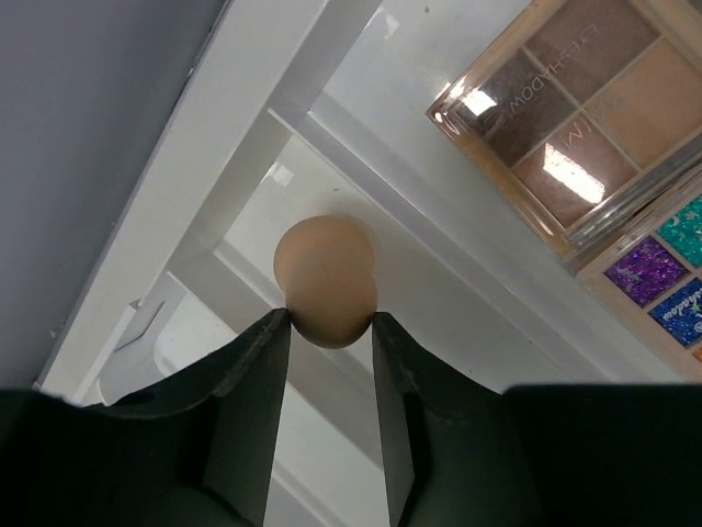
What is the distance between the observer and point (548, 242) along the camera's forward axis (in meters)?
0.14

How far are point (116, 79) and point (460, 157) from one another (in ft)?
0.53

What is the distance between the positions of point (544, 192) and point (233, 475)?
12.0cm

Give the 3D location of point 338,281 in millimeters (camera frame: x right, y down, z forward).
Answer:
(-3, 4, 138)

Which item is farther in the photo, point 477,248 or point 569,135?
point 477,248

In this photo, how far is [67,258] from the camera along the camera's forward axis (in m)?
0.26

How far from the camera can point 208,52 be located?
0.580 feet

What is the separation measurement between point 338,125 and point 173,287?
110 mm

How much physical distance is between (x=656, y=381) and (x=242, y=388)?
0.15m

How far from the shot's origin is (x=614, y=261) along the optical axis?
13.6 centimetres

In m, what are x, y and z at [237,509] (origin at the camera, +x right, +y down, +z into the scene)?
(-0.022, 0.048, 0.084)

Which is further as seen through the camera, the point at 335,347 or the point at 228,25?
the point at 228,25

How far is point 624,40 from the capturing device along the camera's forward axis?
0.391 ft

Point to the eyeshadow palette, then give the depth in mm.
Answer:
(570, 99), 127 mm

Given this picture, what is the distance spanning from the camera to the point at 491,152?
0.14 meters

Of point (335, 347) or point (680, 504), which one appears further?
point (335, 347)

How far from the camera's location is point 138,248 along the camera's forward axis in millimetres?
214

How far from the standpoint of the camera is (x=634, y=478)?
30 millimetres
